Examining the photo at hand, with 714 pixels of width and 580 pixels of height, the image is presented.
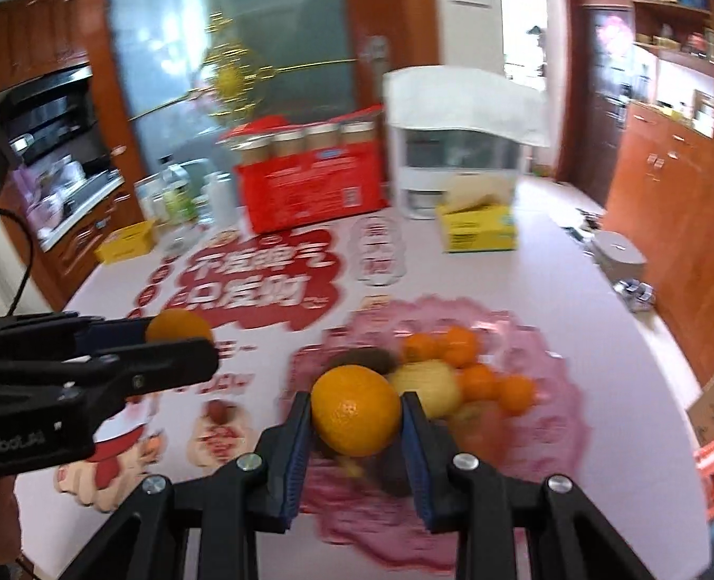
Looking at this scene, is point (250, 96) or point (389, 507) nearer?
point (389, 507)

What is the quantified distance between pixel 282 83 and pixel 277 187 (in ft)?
0.94

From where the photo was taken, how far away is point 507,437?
232 millimetres

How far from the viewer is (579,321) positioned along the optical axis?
15.27 inches

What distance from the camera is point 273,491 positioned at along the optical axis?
0.220ft

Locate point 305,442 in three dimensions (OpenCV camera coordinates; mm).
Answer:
(-16, 48, 93)

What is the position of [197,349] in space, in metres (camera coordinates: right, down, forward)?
(-0.062, 0.022, 0.113)

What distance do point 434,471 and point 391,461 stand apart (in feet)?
0.60

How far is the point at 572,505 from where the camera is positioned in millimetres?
52

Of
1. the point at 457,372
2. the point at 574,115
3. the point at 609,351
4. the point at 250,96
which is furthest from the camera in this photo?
the point at 574,115

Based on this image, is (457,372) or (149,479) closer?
(149,479)

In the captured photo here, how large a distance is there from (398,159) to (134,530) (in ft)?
1.97

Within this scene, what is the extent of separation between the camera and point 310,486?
0.21m

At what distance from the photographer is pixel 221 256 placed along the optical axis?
23.57 inches

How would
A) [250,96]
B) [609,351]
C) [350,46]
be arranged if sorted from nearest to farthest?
[609,351] < [350,46] < [250,96]

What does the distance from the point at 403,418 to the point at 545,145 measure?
595mm

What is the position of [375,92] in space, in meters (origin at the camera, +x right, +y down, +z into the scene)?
(0.041, -0.447, 0.628)

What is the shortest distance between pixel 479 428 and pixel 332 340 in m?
0.17

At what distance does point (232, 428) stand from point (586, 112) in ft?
11.28

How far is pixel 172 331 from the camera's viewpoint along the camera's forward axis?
0.404 feet

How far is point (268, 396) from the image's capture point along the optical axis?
35.0cm

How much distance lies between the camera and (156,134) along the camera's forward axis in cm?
66.7

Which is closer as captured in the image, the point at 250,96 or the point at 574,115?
the point at 250,96
